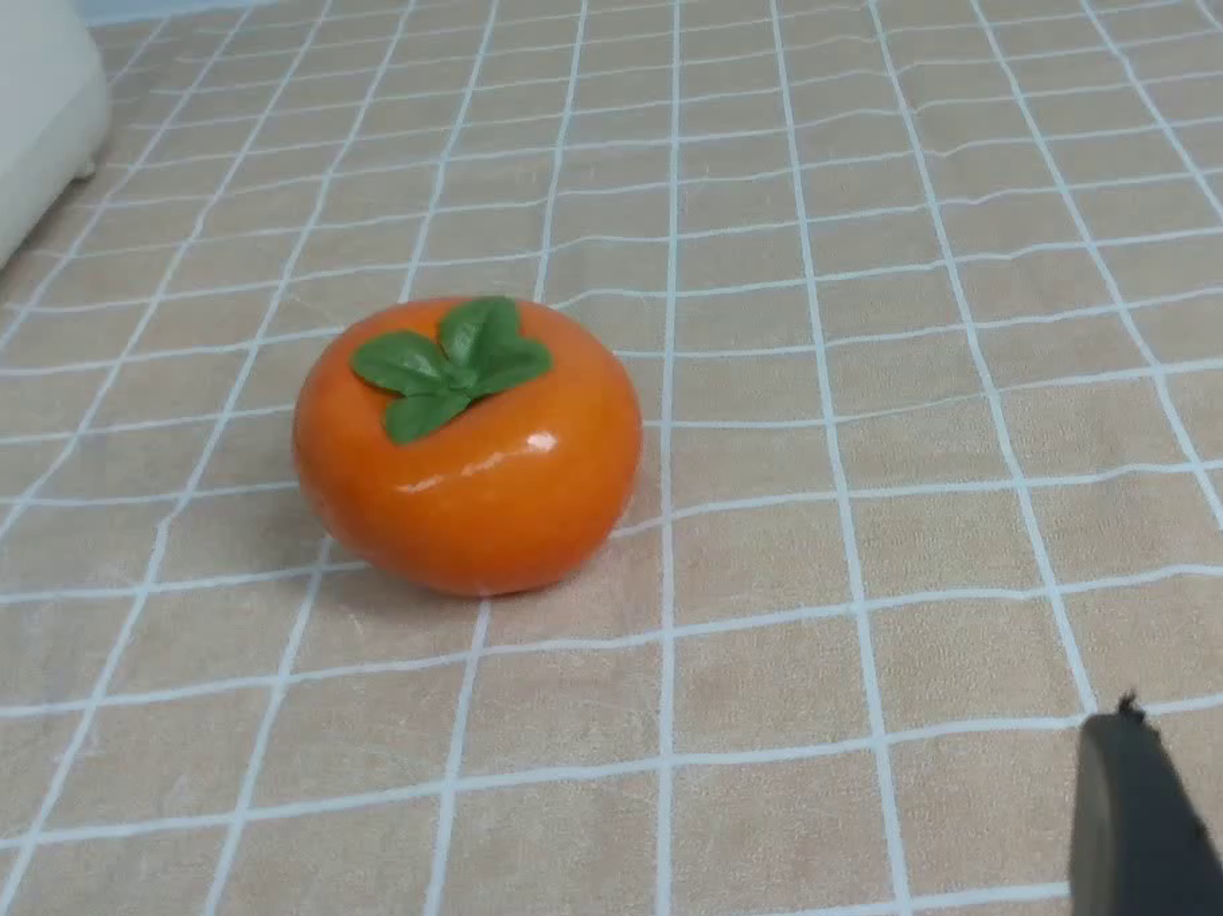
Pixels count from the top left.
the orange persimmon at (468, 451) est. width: 8.2 cm.
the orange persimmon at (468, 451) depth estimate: 28.0 cm.
